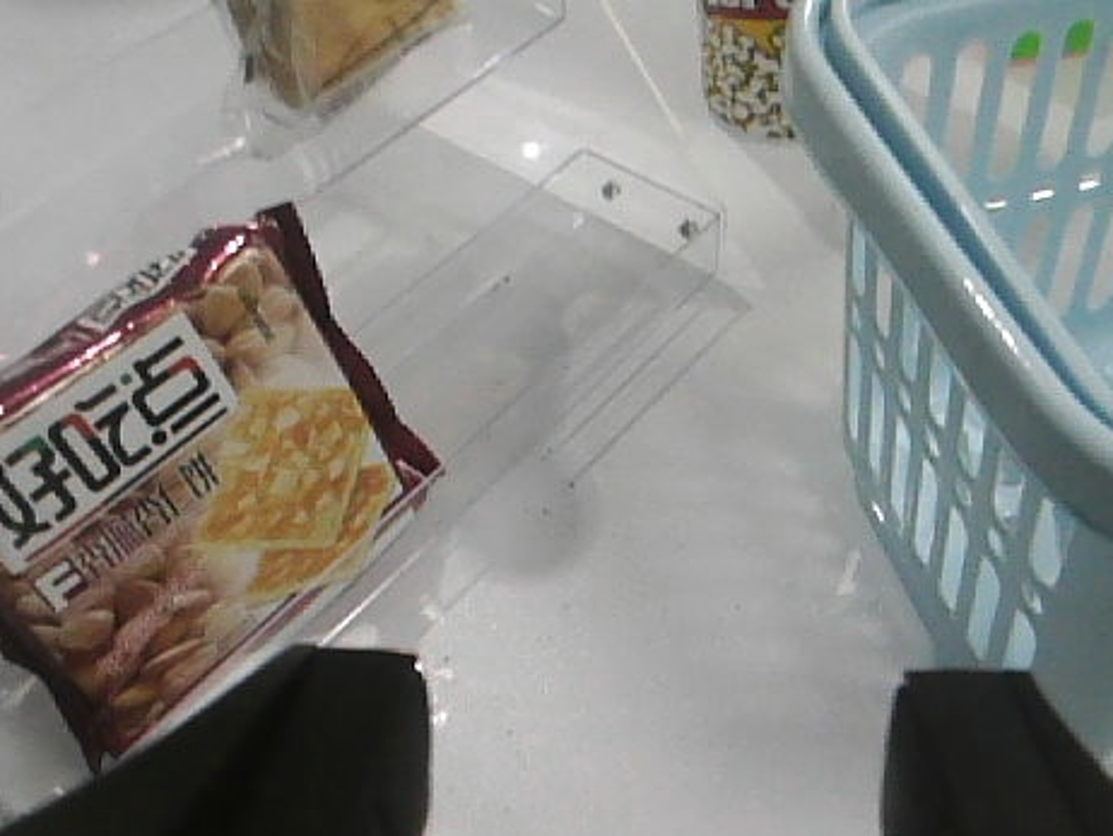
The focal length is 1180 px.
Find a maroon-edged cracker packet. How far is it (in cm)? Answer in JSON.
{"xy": [196, 458], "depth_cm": 35.7}
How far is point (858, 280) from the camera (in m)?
0.376
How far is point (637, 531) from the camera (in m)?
0.447
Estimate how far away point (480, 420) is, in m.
0.481
